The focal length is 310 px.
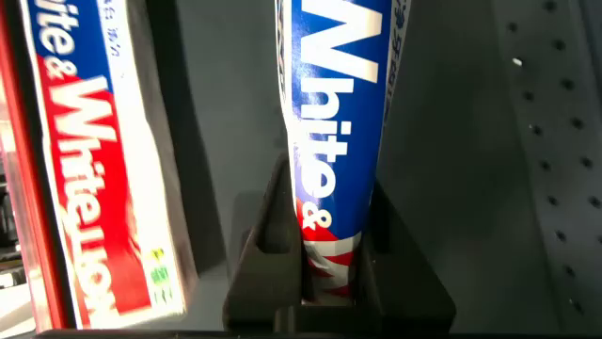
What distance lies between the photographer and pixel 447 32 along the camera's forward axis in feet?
0.709

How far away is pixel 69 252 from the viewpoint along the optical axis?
108mm

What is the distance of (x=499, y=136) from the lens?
0.219 m

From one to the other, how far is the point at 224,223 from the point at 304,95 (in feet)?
0.413

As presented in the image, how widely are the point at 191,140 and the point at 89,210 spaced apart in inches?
2.74

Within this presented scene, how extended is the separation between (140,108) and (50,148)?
0.110 feet

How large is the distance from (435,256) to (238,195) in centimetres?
13.7

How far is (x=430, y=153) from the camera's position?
0.209 m

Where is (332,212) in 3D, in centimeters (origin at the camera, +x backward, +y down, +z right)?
(-7.2, 1.0, 0.8)

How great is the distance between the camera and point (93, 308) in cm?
10.8

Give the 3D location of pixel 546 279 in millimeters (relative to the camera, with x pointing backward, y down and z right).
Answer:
(-222, 81, 183)

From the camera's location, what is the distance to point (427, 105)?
0.211 meters

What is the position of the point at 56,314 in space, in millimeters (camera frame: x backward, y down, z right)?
(-135, 64, -106)

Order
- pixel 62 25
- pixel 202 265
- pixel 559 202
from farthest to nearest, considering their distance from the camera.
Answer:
1. pixel 559 202
2. pixel 202 265
3. pixel 62 25

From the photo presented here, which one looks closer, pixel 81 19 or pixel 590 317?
pixel 81 19

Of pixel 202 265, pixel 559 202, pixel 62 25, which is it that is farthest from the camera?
pixel 559 202

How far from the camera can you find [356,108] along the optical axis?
2.46 inches

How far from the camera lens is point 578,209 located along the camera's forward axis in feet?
0.657

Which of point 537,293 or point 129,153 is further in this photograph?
point 537,293

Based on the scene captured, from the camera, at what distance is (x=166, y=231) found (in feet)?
0.390

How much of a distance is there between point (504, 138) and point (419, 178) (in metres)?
0.075

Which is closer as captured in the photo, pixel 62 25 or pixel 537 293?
pixel 62 25

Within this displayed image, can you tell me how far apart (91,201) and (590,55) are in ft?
0.885
